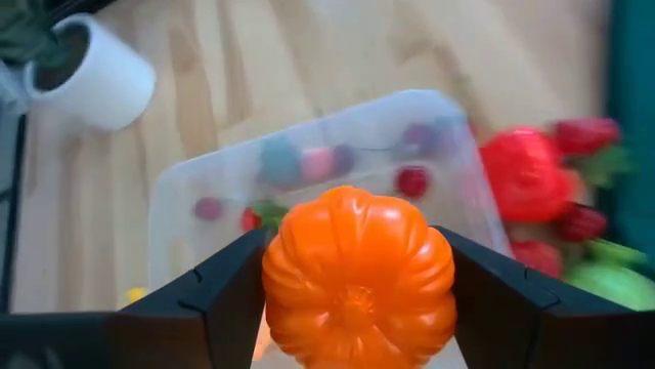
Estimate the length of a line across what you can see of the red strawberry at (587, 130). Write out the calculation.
True span ≈ 2.2 cm
Opposite edges: (587, 118), (587, 154)
Apparent span = 154 - 118 = 36 px
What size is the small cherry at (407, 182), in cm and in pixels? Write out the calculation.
True span ≈ 2.2 cm
Opposite edges: (395, 182), (429, 182)
Apparent span = 429 - 395 = 34 px
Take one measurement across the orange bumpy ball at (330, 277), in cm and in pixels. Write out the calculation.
True span ≈ 4.6 cm
Opposite edges: (263, 277), (453, 277)
Apparent span = 453 - 263 = 190 px
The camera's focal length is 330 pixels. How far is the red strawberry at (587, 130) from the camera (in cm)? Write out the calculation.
Depth = focal length · true span / apparent span = 330 · 2.2 / 36 = 20.2 cm
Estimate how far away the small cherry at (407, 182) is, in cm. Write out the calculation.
Depth = focal length · true span / apparent span = 330 · 2.2 / 34 = 21.4 cm
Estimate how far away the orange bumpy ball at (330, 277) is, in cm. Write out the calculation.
Depth = focal length · true span / apparent span = 330 · 4.6 / 190 = 8.0 cm
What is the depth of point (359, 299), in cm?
7.7
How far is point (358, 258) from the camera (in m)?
0.08
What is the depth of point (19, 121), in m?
0.45
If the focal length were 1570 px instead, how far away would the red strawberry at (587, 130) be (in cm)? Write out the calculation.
Depth = focal length · true span / apparent span = 1570 · 2.2 / 36 = 95.9 cm
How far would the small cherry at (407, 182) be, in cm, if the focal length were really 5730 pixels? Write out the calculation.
Depth = focal length · true span / apparent span = 5730 · 2.2 / 34 = 370.8 cm
